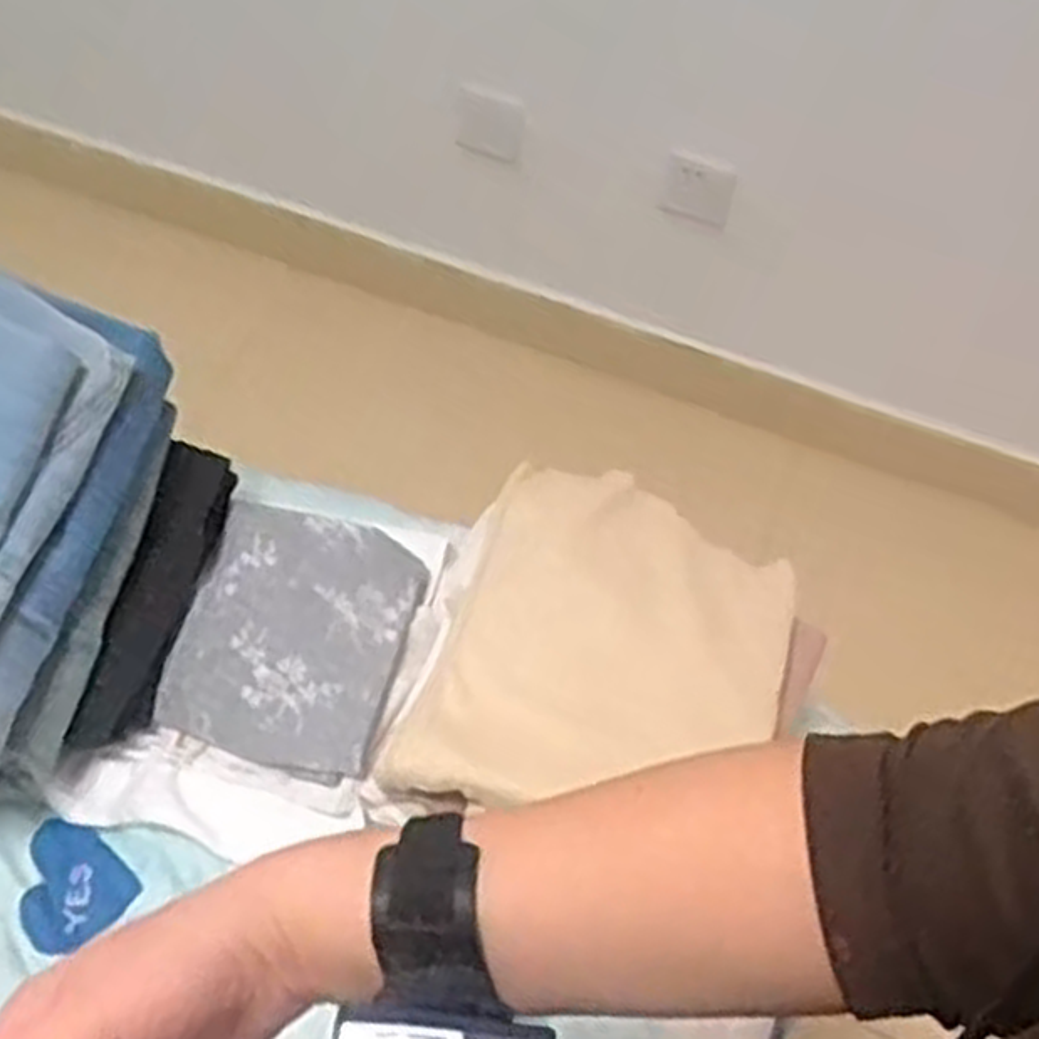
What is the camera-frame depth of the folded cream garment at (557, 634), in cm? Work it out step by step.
Opposite edges: (389, 724), (776, 724)
Physical span across the view: about 26.7 cm
Span in pixels = 776 - 389 = 387 px
Focal length: about 1290 px
Distance from the camera = focal length * physical span / span in pixels = 1290 * 26.7 / 387 = 89.0 cm
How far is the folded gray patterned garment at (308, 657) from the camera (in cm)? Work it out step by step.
Opposite edges: (337, 518), (253, 763)
Physical span across the view: about 18.5 cm
Span in pixels = sqrt((337 - 253)^2 + (763 - 518)^2) = 259 px
Distance from the camera = focal length * physical span / span in pixels = 1290 * 18.5 / 259 = 92.1 cm
